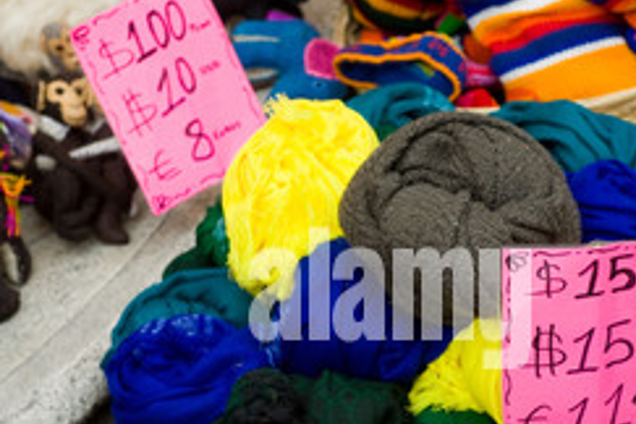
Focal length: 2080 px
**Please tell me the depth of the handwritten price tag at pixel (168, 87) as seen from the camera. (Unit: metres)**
2.04 m.

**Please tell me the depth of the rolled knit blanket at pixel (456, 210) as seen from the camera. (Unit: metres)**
1.77 m.

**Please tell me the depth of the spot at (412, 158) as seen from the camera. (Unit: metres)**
1.81 m.

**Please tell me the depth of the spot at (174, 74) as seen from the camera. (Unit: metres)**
2.05 m.

